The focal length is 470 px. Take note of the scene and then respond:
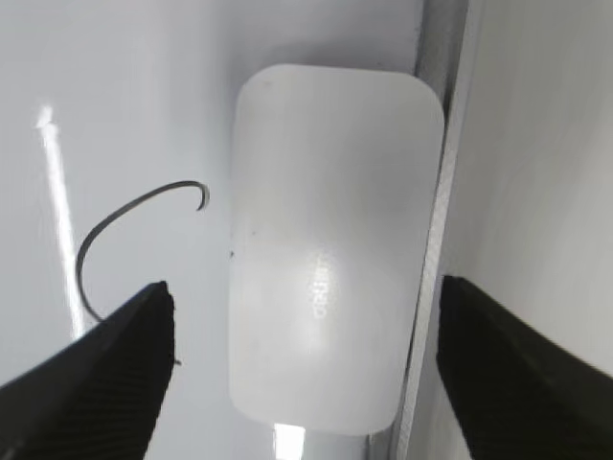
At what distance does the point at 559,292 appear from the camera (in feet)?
0.644

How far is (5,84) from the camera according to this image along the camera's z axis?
183 millimetres

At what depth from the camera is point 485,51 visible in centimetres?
16.9

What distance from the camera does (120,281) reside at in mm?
208

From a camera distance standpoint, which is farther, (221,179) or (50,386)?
(221,179)

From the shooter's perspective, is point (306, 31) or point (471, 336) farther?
point (306, 31)

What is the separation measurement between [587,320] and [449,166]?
0.298ft

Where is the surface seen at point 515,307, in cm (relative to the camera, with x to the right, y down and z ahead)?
(8.8, 4.0, 20.0)

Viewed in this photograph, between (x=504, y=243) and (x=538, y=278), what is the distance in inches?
0.84

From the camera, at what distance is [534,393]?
7.4 centimetres

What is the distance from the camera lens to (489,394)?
91mm

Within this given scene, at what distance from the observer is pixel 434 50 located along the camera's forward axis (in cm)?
16.5

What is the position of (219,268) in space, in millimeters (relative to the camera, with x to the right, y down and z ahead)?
(-38, 24, 201)

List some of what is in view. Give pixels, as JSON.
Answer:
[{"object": "eraser", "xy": [330, 244]}]

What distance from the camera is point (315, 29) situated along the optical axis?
16.6cm

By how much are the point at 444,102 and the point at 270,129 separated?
0.211ft

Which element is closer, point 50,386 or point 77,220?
point 50,386

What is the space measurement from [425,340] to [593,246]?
77 millimetres
